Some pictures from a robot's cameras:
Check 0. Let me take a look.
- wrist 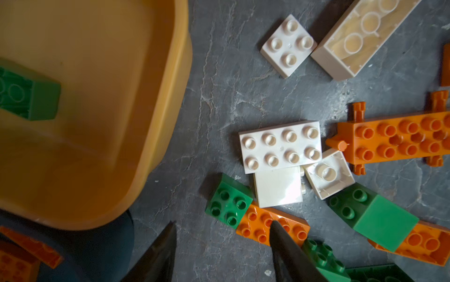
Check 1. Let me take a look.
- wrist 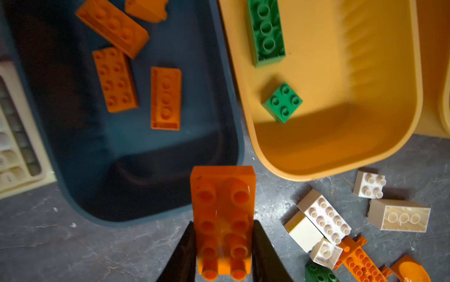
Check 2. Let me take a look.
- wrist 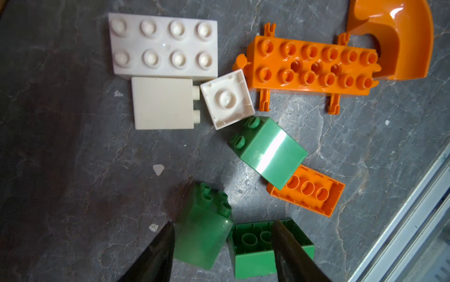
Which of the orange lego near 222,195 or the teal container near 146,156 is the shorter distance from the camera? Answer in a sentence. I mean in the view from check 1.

Comparing the orange lego near 222,195 with the teal container near 146,156, the nearer to the camera is the orange lego.

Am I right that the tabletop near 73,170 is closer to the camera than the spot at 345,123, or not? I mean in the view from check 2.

yes

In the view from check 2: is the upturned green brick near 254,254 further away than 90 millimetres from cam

yes

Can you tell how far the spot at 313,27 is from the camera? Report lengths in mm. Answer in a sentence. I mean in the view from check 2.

The spot at 313,27 has a depth from the camera of 129 millimetres.

